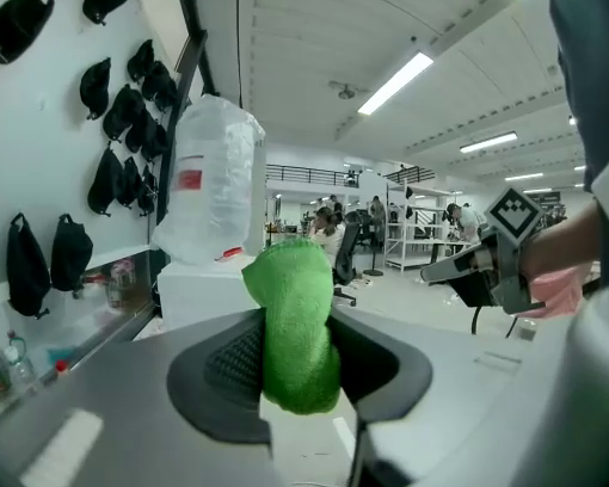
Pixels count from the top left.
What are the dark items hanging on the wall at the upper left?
Black caps or small bags
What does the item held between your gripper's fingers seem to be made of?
It seems to be made of soft, fuzzy fabric.
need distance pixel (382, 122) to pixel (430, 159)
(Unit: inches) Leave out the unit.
91.2
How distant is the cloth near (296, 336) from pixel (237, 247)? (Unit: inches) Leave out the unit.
20.6
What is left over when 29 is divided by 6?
A remainder of 5
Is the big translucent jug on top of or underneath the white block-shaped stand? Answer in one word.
On
